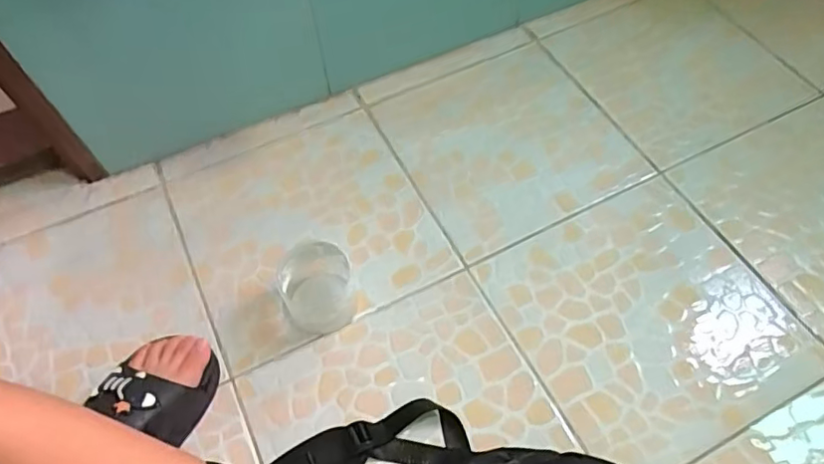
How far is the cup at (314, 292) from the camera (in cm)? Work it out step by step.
Edges: (314, 240), (314, 334)
Actual span ≈ 10.6 cm
Span in the image = 334 - 240 = 94 px
Focal length ≈ 560 px
Distance = focal length × actual span / span in the image = 560 × 10.6 / 94 = 63.1 cm
